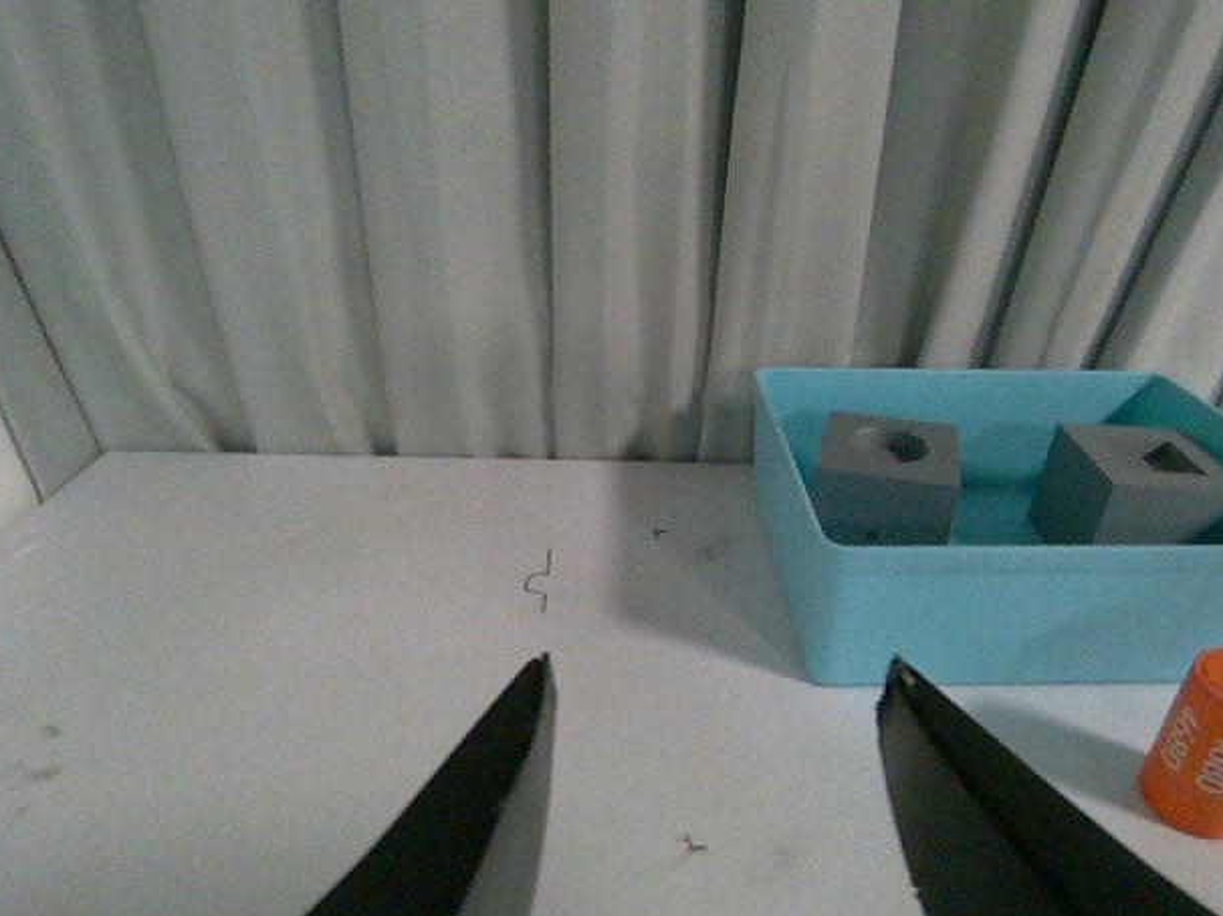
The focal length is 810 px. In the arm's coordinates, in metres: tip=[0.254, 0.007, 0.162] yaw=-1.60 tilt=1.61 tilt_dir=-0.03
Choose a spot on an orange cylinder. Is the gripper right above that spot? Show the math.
Orange cylinder: pixel (1211, 745)
Going straight down, the gripper lands: below the image
Offset right in the image ~ 0.257 m
Offset up in the image ~ 0.181 m
Image right, in the arm's axes = (cos(yaw), sin(yaw)) = (cos(-1.60), sin(-1.60)) = (-0.029, -1.000)
Image up, in the arm's axes = (-sin(yaw), cos(yaw)) = (1.000, -0.029)
Move = offset right * image right + offset up * image up = 0.257 * (-0.029, -1.000) + 0.181 * (1.000, -0.029) = (0.174, -0.262) m
Goal = tip + move = (0.254, 0.007) + (0.174, -0.262) = (0.428, -0.255) m
Distance to move = sqrt(0.174**2 + (-0.262)**2) = 0.315 m
Lined up (within 0.02 m)? 0.315 >= 0.02, so no
